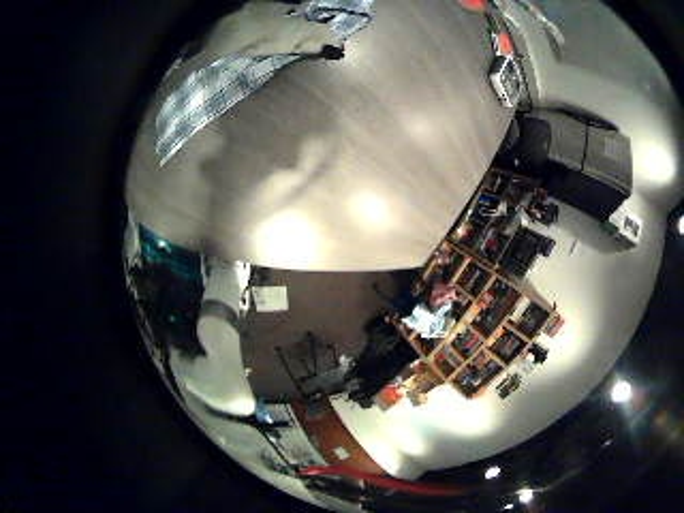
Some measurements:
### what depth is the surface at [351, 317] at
167.7 cm.

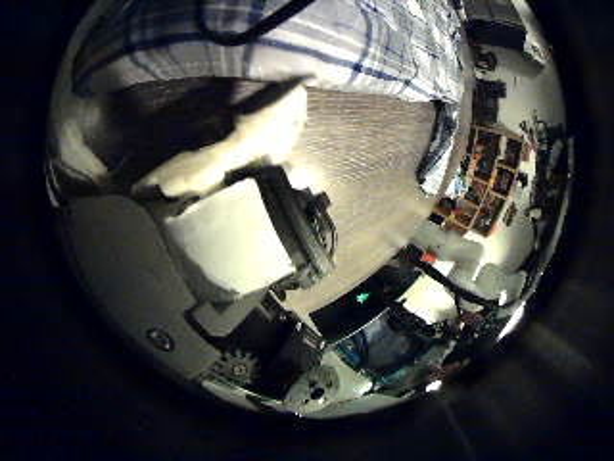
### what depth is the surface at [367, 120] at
8.4 cm.

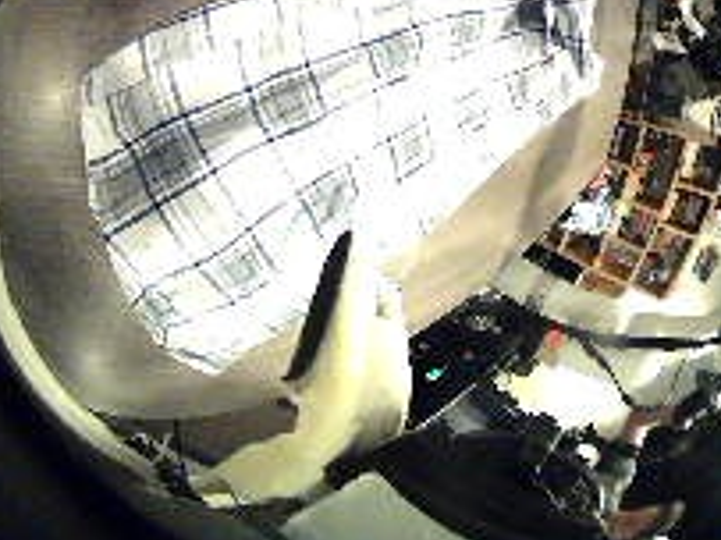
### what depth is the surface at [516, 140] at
21.8 cm.

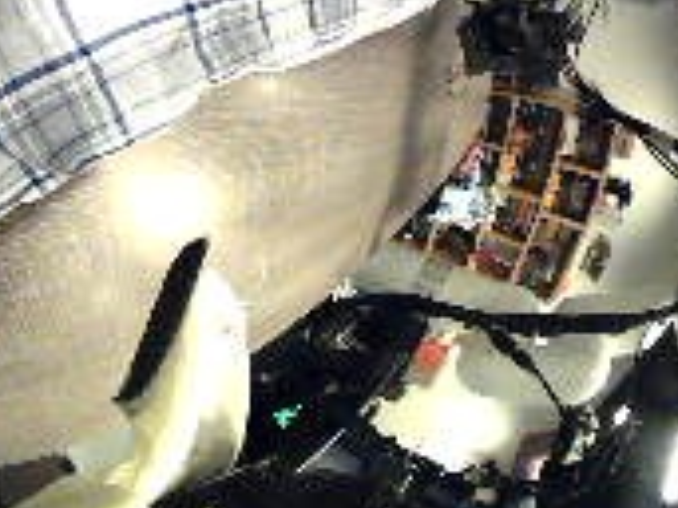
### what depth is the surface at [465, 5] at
36.0 cm.

